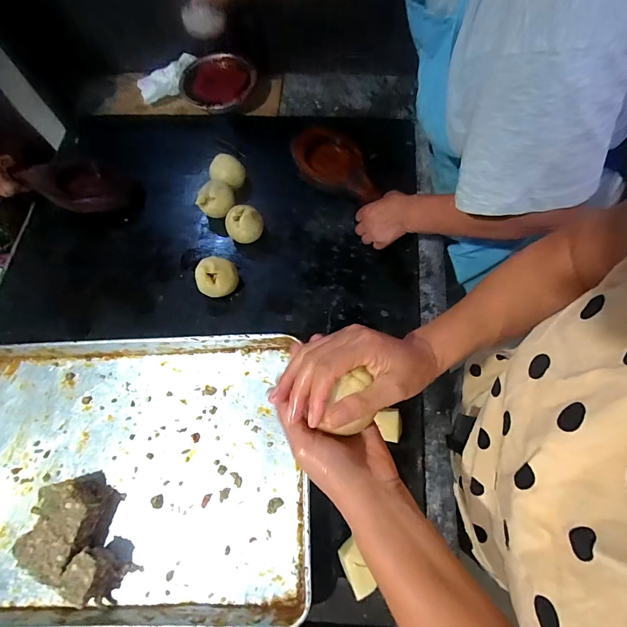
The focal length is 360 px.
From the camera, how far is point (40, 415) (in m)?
0.623

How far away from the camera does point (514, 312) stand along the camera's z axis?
1.086ft

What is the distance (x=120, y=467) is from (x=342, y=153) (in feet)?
2.409

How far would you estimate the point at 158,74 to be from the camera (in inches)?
34.63

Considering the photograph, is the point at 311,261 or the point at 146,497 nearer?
the point at 146,497

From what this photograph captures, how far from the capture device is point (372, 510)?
268mm

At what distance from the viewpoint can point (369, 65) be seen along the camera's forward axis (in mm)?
881

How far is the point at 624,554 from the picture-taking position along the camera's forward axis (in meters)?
0.185

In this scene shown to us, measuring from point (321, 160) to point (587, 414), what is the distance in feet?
2.265

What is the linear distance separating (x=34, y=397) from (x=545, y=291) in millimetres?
794

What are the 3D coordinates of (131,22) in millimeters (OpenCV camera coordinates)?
(-441, -706, 861)

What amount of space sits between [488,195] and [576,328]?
0.223m

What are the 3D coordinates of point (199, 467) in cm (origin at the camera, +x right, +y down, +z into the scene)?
(-18.5, 24.9, 57.5)

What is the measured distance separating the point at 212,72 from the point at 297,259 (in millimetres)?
572

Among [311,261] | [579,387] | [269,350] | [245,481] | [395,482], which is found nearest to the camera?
[579,387]

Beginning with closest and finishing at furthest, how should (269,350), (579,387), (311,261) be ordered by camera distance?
(579,387), (269,350), (311,261)

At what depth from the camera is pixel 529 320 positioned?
0.327m

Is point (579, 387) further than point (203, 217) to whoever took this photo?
No

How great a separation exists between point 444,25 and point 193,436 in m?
0.662

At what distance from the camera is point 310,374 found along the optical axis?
28.7cm

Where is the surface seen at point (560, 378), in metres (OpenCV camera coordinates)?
(0.167, 0.044, 0.240)

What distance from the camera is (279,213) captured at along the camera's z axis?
74.3 centimetres
